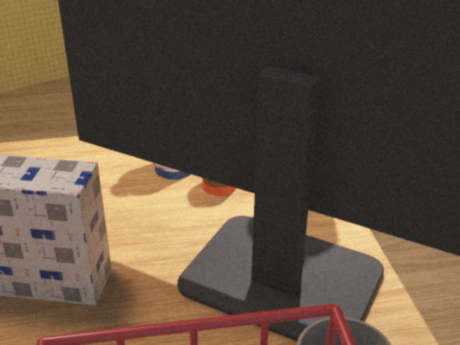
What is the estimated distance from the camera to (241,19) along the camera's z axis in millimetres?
603

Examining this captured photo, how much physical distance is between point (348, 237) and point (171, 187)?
27.2 cm

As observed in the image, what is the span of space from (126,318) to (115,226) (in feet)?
0.562

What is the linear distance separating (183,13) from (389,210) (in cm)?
29.3

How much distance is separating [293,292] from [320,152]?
0.597 feet

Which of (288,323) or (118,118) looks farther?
(118,118)

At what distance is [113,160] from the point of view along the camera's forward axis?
0.985m

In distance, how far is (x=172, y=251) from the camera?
802mm

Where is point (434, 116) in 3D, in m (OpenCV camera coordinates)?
(0.186, -0.051, 0.559)

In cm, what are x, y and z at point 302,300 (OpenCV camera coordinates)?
(8.4, 14.9, 71.7)

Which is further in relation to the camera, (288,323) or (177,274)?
(177,274)

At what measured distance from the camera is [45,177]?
25.89 inches

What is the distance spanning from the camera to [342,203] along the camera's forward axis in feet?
2.152

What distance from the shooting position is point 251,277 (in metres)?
0.749

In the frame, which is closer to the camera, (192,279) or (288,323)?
(288,323)

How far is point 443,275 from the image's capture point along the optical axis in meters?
2.056

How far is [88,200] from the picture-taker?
0.663 m
